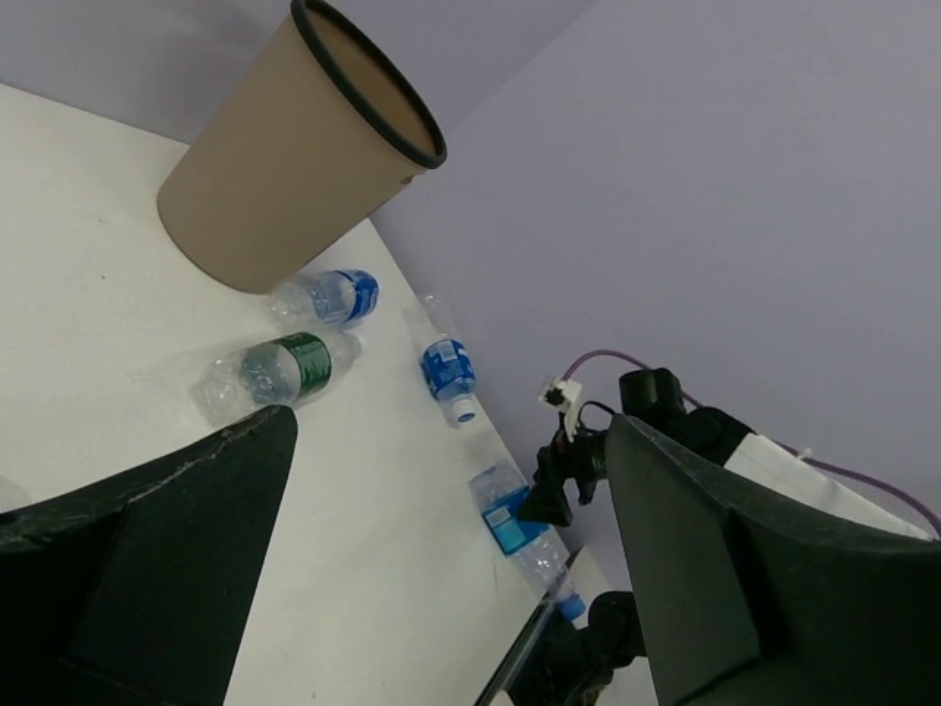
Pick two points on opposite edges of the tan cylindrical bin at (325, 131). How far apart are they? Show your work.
Real size ~ 30.1 cm
Edges: (190, 258), (388, 60)
Size in pixels = sqrt((388 - 190)**2 + (258 - 60)**2) = 280 px
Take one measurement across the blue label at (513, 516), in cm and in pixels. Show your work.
Real size ~ 6.5 cm
Edges: (503, 498), (528, 543)
Size in pixels = sqrt((528 - 503)**2 + (543 - 498)**2) = 51 px
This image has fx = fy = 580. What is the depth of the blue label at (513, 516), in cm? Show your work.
Distance = focal length * real size / size in pixels = 580 * 6.5 / 51 = 73.9 cm
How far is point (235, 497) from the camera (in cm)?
11.5
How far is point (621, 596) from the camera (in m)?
0.64
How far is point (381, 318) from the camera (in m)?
0.84
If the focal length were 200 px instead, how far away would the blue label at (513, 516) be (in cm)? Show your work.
Distance = focal length * real size / size in pixels = 200 * 6.5 / 51 = 25.5 cm
